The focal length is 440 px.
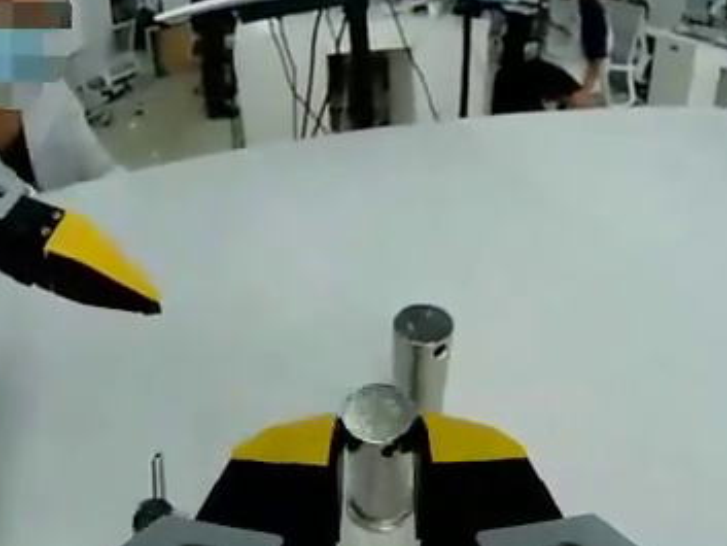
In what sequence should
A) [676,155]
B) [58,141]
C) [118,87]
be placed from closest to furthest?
[676,155]
[58,141]
[118,87]

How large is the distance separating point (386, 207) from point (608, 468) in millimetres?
240

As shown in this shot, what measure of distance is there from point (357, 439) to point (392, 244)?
189 millimetres

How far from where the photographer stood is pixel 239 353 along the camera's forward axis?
215 mm

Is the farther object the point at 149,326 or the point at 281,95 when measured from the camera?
the point at 281,95

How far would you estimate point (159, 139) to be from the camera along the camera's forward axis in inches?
108.27

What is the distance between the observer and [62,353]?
0.686 ft

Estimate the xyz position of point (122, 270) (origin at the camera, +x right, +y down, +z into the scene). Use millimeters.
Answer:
(-83, 1, 134)

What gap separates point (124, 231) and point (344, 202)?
18.3 centimetres

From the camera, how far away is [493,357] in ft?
0.675

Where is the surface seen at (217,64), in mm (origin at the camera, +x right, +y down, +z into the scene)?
(-1142, -1593, 2977)

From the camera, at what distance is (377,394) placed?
0.122 meters

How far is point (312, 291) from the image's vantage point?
0.254 metres

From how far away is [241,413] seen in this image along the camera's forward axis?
18.5cm

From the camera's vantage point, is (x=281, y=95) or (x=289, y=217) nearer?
(x=289, y=217)

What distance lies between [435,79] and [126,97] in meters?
3.373

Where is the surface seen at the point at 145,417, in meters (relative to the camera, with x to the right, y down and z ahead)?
(-0.101, 0.070, 0.180)

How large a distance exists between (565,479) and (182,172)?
16.24 inches

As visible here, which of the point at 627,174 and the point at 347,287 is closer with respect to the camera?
the point at 347,287

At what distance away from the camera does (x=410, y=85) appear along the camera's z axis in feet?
6.224

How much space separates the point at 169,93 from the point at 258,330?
4.466m

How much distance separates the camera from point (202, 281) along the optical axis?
0.264 metres

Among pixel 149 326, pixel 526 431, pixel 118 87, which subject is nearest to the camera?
pixel 526 431
